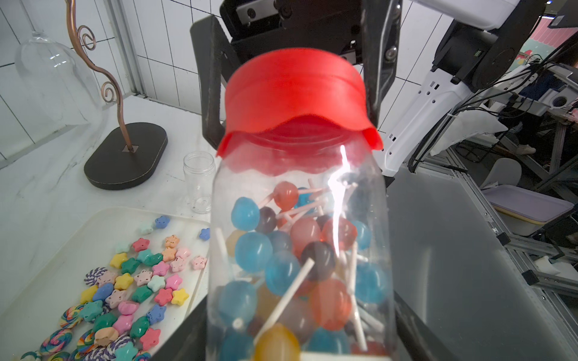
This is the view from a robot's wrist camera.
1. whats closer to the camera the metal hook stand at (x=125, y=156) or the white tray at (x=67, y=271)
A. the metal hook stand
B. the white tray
B
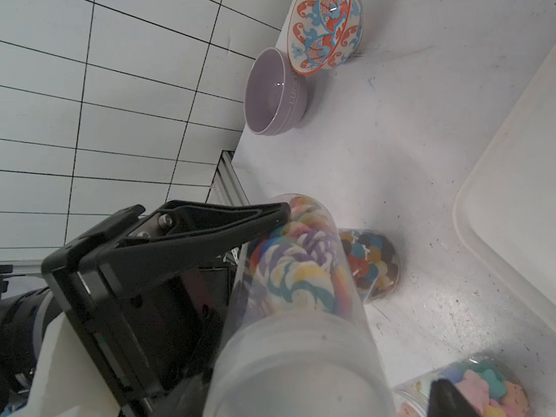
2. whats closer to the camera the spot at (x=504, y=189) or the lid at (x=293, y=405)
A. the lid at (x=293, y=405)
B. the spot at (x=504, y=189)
A
